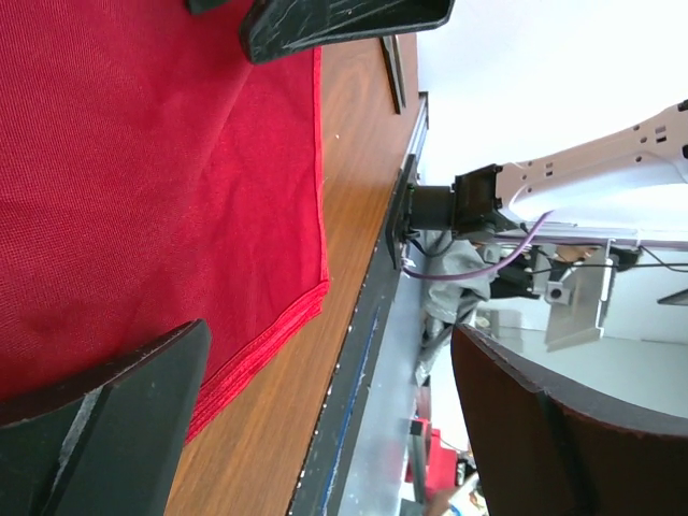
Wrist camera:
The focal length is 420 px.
the spot at pixel column 450, row 116 camera range: 799 millimeters
the spot at pixel column 77, row 231 camera range: 115 millimeters
the spot at pixel column 203, row 183 camera range: 167 millimeters
the spot at pixel column 325, row 209 camera range: 310 millimeters
the spot at pixel column 660, row 376 camera range: 2956 millimeters
the spot at pixel column 231, row 433 camera range: 206 millimeters
direct distance the spot at pixel column 325, row 209–the spot at pixel column 563, row 396: 245 millimeters
3D dist the spot at pixel column 77, row 231 to the spot at pixel column 450, row 116: 781 millimeters
